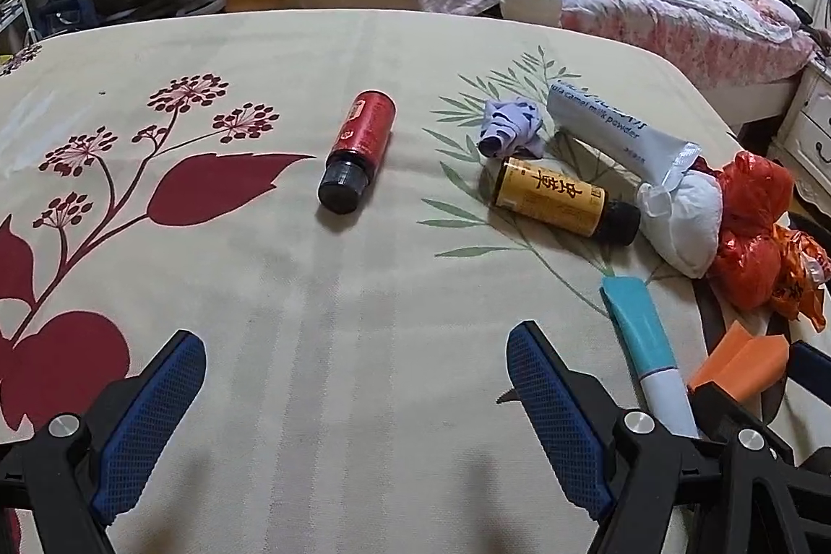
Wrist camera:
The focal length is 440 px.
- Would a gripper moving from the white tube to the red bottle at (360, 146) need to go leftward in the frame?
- yes
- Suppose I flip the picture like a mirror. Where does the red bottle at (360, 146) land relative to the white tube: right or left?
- right
